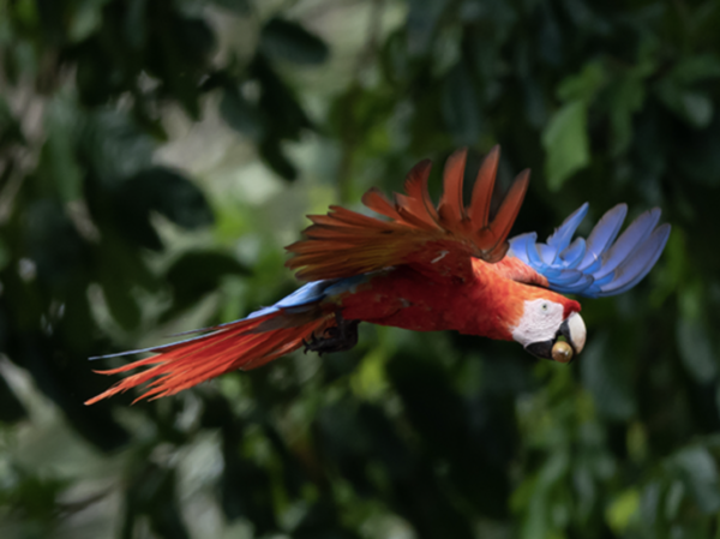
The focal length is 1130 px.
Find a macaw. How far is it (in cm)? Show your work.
Location: (423, 281)
Edge pixels: (101, 372), (667, 228)
Apparent size = sqrt((667 - 101)^2 + (372 - 228)^2) = 584 px
Actual size ≈ 93.0 cm
Distance = focal length * actual size / apparent size = 1130 * 93.0 / 584 = 179.9 cm
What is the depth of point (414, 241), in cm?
169.5
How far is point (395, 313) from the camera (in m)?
1.823
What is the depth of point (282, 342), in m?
1.936
